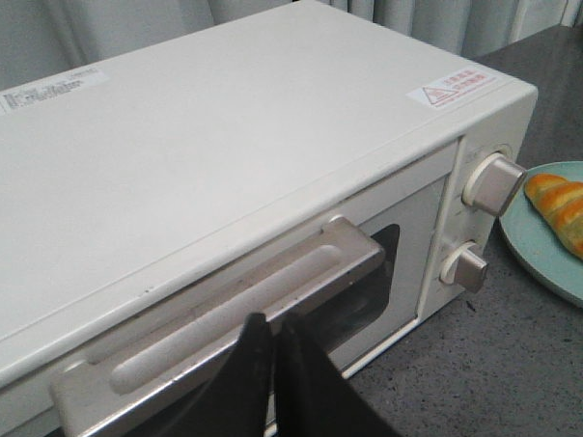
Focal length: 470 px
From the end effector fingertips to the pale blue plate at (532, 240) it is 40.0 cm.
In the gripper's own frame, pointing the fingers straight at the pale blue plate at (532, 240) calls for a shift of 24.0 cm to the right and 10.6 cm down.
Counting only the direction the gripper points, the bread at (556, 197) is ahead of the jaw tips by 32.0 cm.
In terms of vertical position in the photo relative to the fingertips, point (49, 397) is further down.
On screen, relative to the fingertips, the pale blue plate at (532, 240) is higher.
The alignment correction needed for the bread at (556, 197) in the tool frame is 26.5 cm to the right and 7.1 cm down.
